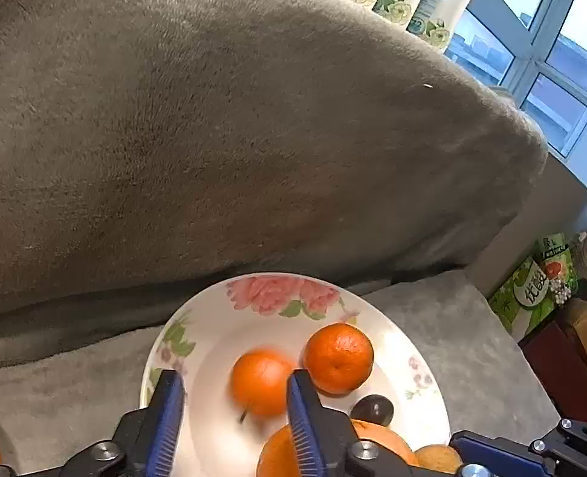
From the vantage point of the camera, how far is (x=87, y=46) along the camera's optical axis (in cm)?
8.6

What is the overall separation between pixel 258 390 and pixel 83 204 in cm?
11.3

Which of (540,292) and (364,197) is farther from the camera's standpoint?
(540,292)

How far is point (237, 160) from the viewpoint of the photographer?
146mm

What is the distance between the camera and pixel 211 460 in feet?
0.479

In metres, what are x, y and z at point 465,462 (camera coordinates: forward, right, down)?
(0.148, 0.093, 0.107)

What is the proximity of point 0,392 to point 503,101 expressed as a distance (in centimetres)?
38.7

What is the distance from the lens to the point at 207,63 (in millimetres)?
111

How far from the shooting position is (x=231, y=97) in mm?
125

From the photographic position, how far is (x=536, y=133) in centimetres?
30.7

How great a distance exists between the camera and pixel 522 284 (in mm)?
641

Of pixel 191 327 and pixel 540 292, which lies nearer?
pixel 191 327

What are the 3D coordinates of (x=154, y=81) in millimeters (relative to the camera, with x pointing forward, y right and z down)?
(103, -41, -50)

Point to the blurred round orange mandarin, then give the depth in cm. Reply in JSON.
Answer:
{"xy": [262, 382], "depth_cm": 16.4}

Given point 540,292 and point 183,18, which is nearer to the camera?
point 183,18

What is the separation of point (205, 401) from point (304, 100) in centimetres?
14.7

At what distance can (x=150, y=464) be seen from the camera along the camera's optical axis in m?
0.065

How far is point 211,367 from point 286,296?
0.067 meters
